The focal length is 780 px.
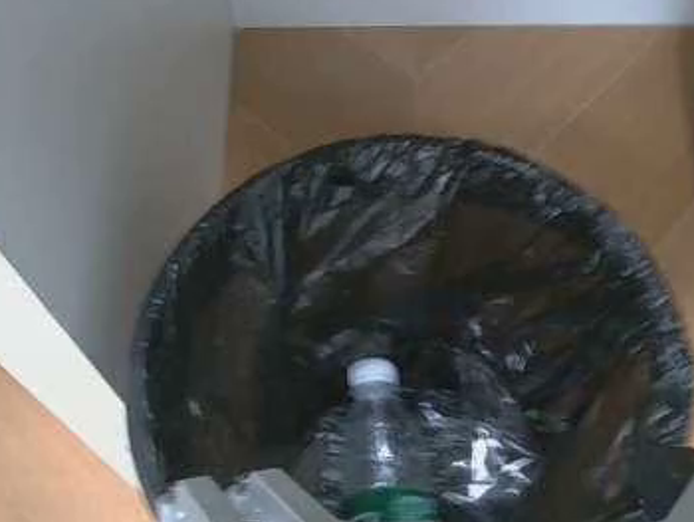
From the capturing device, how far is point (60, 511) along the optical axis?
0.620 m

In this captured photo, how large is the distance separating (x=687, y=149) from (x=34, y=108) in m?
0.666

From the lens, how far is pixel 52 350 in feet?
1.204

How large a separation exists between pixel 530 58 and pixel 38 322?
25.72 inches

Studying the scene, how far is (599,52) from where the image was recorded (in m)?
0.848

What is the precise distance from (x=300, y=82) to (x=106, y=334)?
1.619 ft

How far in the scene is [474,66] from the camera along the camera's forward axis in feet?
2.763

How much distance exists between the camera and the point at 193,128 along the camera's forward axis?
64.6 centimetres

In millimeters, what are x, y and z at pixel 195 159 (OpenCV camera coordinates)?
(-121, -82, 651)

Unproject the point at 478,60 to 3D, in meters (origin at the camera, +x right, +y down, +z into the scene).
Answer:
(0.146, -0.220, 0.845)

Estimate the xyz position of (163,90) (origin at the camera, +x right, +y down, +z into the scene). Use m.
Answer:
(-0.123, -0.116, 0.550)

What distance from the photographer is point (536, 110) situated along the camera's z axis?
0.813 meters

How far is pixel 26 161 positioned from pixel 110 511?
384 millimetres

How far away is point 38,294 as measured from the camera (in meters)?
0.329

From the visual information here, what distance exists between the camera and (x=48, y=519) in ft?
2.028

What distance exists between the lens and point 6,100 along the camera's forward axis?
30.3 centimetres
